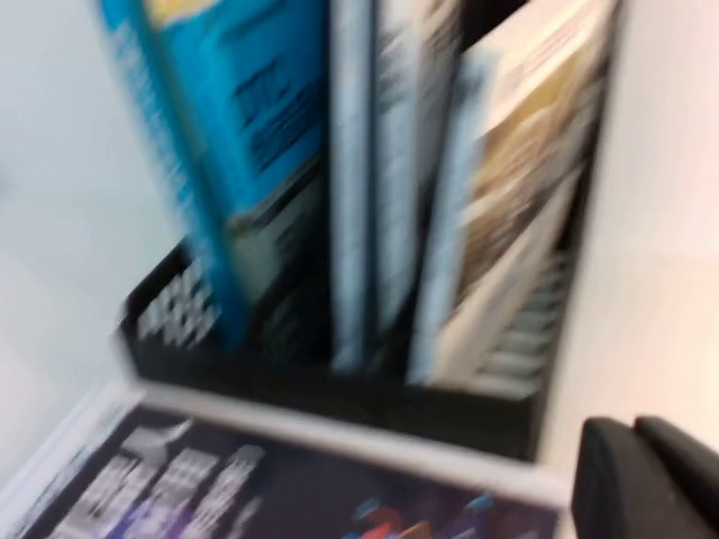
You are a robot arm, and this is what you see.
In the comparison between the surface at (502, 60) and the surface at (303, 176), the closer to the camera is the surface at (502, 60).
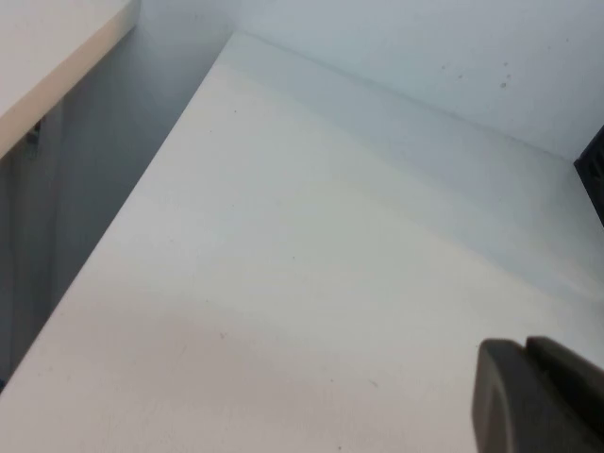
In the comparison between the surface at (356, 168) and the surface at (463, 151), the closer to the camera is the surface at (356, 168).
